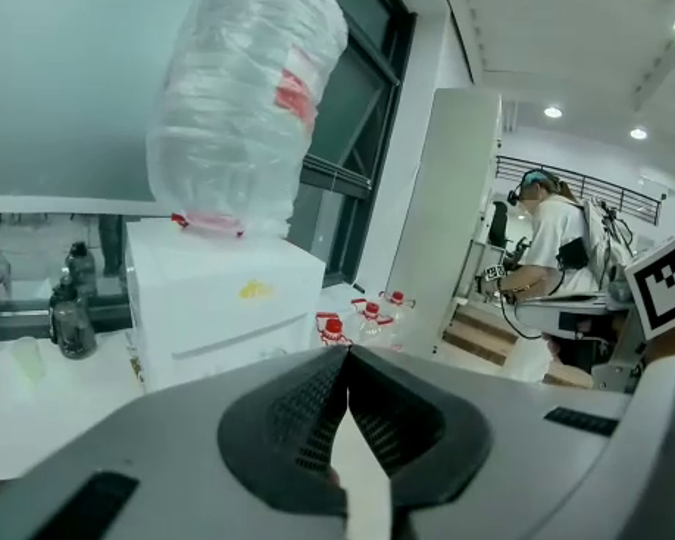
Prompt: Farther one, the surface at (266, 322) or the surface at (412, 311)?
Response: The surface at (412, 311)

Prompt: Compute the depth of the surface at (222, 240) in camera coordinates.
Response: 0.32 metres

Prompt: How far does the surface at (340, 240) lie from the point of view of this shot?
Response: 1.67 metres

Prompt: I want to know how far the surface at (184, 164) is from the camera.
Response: 0.23 metres

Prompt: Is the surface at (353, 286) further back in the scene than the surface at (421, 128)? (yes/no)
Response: Yes

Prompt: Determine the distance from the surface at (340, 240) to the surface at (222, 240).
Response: 1.38 metres

